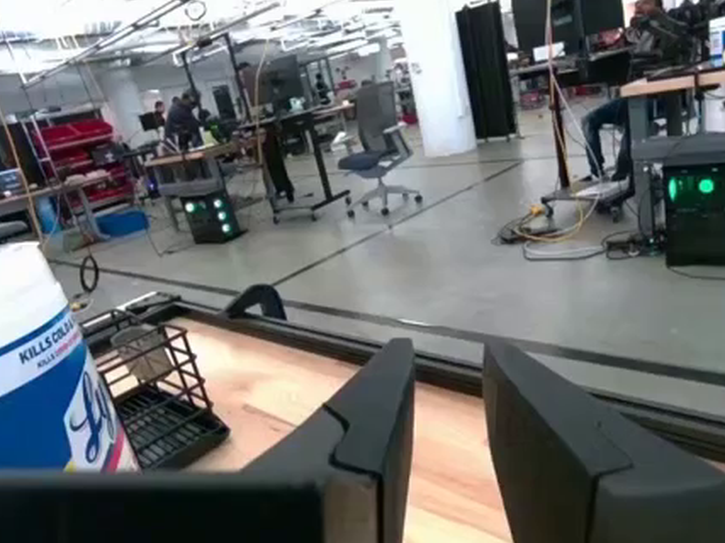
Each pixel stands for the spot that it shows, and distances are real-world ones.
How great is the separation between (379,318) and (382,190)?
2627 mm

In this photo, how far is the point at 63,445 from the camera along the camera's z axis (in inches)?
9.10

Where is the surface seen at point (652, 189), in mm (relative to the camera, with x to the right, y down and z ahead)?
(1642, -465, 2987)

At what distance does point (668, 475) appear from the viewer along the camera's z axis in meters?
0.056

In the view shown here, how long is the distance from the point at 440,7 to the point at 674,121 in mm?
3201

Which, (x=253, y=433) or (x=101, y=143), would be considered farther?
(x=101, y=143)

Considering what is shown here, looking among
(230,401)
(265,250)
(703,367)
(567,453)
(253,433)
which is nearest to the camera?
(567,453)

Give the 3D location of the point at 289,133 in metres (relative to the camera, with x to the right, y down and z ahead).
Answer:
(-0.686, -1.321, 5.291)

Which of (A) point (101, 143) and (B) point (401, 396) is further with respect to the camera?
(A) point (101, 143)

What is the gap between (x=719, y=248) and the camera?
2649 mm

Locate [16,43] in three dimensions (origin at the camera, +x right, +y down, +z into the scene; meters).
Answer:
(-3.336, -2.208, 5.468)

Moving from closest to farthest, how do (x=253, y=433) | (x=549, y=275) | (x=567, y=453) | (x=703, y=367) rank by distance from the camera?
(x=567, y=453) < (x=253, y=433) < (x=703, y=367) < (x=549, y=275)

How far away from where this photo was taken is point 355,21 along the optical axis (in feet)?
19.913

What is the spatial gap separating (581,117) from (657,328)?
188.5 cm

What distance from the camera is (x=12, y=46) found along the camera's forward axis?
545.9 centimetres

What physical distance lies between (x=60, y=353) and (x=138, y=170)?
20.501 ft

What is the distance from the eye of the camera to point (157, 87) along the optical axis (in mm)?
6123

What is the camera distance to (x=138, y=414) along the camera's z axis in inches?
20.14

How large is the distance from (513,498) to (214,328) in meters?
0.641

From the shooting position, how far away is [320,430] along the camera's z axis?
6.9 cm

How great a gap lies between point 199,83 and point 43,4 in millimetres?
1542

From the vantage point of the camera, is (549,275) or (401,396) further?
(549,275)

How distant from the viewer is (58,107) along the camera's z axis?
5.801 meters
